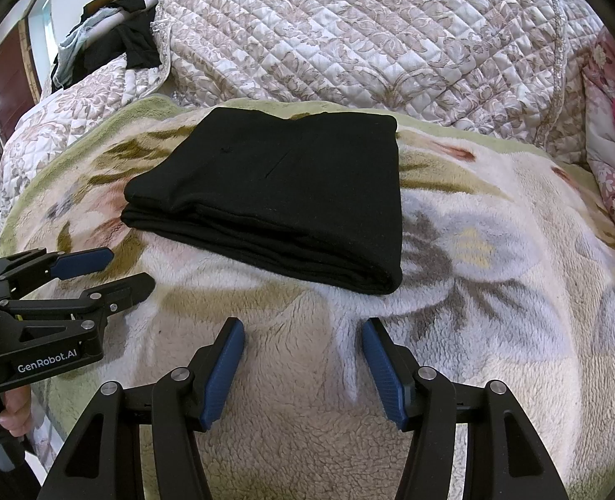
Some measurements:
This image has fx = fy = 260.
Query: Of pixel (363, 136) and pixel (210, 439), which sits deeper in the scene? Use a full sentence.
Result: Between pixel (210, 439) and pixel (363, 136), the one that lies farther from the camera is pixel (363, 136).
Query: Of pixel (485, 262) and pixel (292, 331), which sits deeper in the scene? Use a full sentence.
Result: Between pixel (292, 331) and pixel (485, 262), the one that lies farther from the camera is pixel (485, 262).
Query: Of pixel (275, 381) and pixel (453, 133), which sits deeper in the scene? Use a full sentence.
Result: Between pixel (453, 133) and pixel (275, 381), the one that lies farther from the camera is pixel (453, 133).
